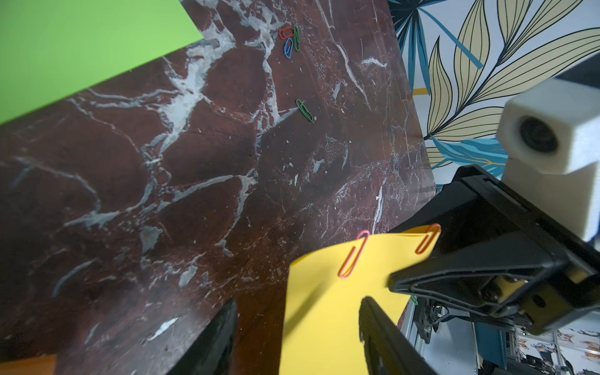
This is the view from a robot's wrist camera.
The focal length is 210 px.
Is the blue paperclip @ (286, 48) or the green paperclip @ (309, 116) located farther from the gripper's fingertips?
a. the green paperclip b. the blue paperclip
b.

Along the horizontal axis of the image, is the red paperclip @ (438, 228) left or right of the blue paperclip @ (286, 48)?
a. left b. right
b.

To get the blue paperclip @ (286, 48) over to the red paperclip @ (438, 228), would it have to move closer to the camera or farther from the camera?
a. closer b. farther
a.

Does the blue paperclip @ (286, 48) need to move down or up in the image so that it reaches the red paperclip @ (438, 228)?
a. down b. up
a.

